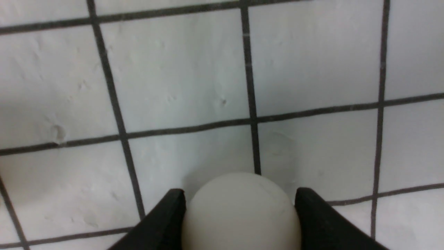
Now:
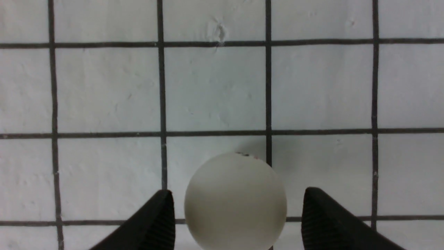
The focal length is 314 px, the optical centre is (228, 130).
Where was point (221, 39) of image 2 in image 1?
[60, 140]
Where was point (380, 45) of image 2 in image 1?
[259, 121]
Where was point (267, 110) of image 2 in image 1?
[138, 206]
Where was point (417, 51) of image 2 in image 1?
[304, 123]
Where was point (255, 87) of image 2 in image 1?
[118, 185]
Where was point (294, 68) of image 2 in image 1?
[161, 159]
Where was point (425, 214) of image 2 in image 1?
out of view
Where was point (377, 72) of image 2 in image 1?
[259, 151]
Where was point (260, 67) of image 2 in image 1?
[119, 163]
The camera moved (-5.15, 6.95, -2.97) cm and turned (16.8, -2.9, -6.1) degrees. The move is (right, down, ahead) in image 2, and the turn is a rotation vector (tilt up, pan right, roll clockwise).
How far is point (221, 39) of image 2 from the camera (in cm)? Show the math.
Match in image 1: (60, 140)
Lens distortion: small
With the camera's turn undone = (60, 140) rotated by (-16.8, 2.9, 6.1) degrees = (68, 216)
Parallax in y = 216 - 39 = 177 px
Pixels from centre = 216 - 130 = 86 px
Depth = (focal length × move down - pixels from centre × move ahead) / parallax = (314 × 6.95 - 86 × (-2.97)) / 177 = (2182.3 - (-255.42)) / 177 = 2437.72 / 177 = 13.8 cm
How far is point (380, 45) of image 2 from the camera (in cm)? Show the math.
Match in image 1: (259, 121)
Lens distortion: small
With the camera's turn undone = (259, 121) rotated by (-16.8, 2.9, 6.1) degrees = (272, 220)
Parallax in y = 220 - 45 = 175 px
Pixels from centre = 220 - 130 = 90 px
Depth = (focal length × move down - pixels from centre × move ahead) / parallax = (314 × 6.95 - 90 × (-2.97)) / 175 = (2182.3 - (-267.3)) / 175 = 2449.6 / 175 = 14.0 cm
